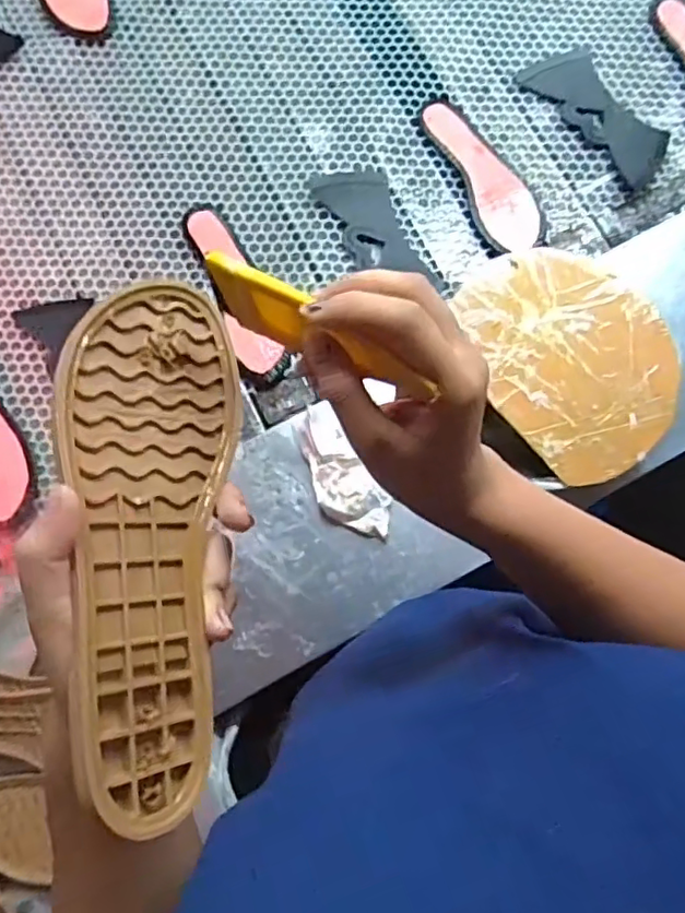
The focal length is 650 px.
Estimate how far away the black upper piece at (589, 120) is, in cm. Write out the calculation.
Opposite edges: (531, 64), (654, 179)
Actual size ≈ 20.9 cm
Apparent size = √((654 − 531)² + (179 − 64)²) = 168 px
Depth = focal length × actual size / apparent size = 650 × 20.9 / 168 = 80.9 cm
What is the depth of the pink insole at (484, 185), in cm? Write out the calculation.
Opposite edges: (440, 101), (524, 251)
Actual size ≈ 20.8 cm
Apparent size = √((524 − 440)² + (251 − 101)²) = 172 px
Depth = focal length × actual size / apparent size = 650 × 20.8 / 172 = 78.6 cm
